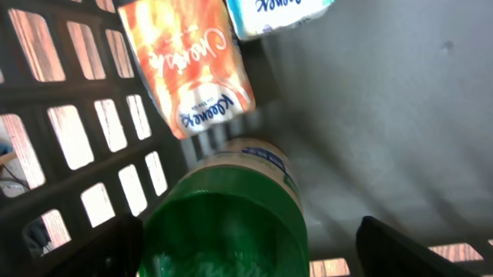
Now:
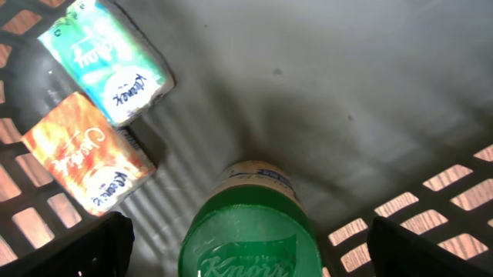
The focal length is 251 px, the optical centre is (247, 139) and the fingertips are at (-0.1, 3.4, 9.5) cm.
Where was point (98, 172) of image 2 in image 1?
[200, 87]
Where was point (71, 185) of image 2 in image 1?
[161, 91]
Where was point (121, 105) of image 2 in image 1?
[263, 12]
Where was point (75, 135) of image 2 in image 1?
[189, 30]
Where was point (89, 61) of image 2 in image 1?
out of view
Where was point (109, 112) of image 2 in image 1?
[244, 16]
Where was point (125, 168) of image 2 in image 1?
[236, 94]
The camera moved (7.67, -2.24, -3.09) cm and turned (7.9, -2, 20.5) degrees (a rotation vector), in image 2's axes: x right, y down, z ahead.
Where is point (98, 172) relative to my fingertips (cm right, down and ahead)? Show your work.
In image 1: (200, 87)
Lens distortion: small
With the camera's turn undone = (200, 87) rotated by (-7.9, 2, -20.5) degrees = (201, 139)
Shift in x = 201 - 98 = 103 px
Pixels from centre = 201 - 247 = -46 px
Depth = (focal length × move right - pixels from centre × move ahead) / shift = (251 × 7.67 - (-46) × (-3.09)) / 103 = (1925.17 - 142.14) / 103 = 1783.03 / 103 = 17.3 cm
Right of the camera ≈ -10.4 cm
Down from the camera ≈ 2.3 cm
From the fingertips = (right, down, depth) - fingertips = (-10.4, 2.3, 17.3) - (-0.1, 3.4, 9.5) = (-10.3, -1.1, 7.8) cm
Between the fingers? no
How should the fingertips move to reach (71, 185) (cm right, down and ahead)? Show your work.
In image 1: (161, 91)
Lens distortion: small
With the camera's turn undone = (161, 91) rotated by (-7.9, 2, -20.5) degrees = (166, 157)
Shift in x = 166 - 71 = 95 px
Pixels from centre = 166 - 247 = -81 px
Depth = (focal length × move right - pixels from centre × move ahead) / shift = (251 × 7.67 - (-81) × (-3.09)) / 95 = (1925.17 - 250.29) / 95 = 1674.88 / 95 = 17.6 cm
Right of the camera ≈ -12.5 cm
Down from the camera ≈ 3.3 cm
From the fingertips = (right, down, depth) - fingertips = (-12.5, 3.3, 17.6) - (-0.1, 3.4, 9.5) = (-12.4, -0.1, 8.1) cm
Between the fingers? no
